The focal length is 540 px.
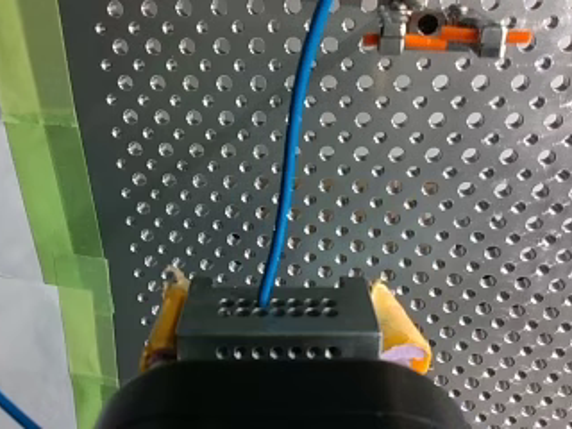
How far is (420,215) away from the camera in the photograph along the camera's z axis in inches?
12.89

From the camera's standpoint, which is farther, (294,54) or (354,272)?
(354,272)

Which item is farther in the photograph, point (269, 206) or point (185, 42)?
point (269, 206)

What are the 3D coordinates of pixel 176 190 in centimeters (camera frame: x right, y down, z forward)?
(-7.0, -1.5, 34.3)

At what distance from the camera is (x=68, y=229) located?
1.201 feet

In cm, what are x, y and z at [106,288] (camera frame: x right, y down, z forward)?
(-12.9, 5.3, 38.2)

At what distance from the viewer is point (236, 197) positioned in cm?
33.9

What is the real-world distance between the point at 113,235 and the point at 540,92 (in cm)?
27.3

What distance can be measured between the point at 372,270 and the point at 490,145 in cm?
10.3

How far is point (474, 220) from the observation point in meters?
0.324

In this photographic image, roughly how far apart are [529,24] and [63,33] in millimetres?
254

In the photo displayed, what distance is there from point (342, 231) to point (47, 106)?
7.84 inches

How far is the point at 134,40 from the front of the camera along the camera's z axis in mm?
308

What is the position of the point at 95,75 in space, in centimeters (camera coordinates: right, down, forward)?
(-11.3, -8.2, 32.0)

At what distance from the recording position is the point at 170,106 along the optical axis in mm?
321

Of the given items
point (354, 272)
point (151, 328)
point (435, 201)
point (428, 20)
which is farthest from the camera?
point (151, 328)

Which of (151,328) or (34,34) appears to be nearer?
(34,34)

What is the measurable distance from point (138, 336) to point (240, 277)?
9.7cm

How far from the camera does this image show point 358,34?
11.46 inches

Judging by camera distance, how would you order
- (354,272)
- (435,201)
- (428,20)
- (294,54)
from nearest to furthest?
(428,20) → (294,54) → (435,201) → (354,272)

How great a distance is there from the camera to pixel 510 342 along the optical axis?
354 mm

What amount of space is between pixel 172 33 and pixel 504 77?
0.182 metres

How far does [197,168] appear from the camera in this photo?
335 mm
